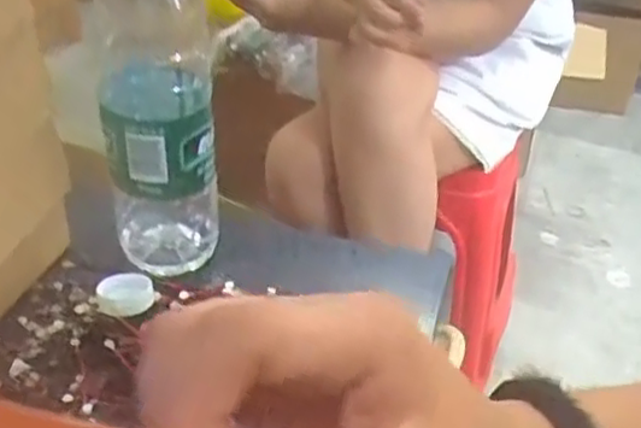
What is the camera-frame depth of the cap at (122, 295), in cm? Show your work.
Opposite edges: (95, 295), (156, 295)
Real span parallel to the image plane ~ 3.7 cm
Apparent span = 156 - 95 = 61 px
Focal length ~ 780 px
Distance from the camera = focal length * real span / apparent span = 780 * 3.7 / 61 = 47.3 cm
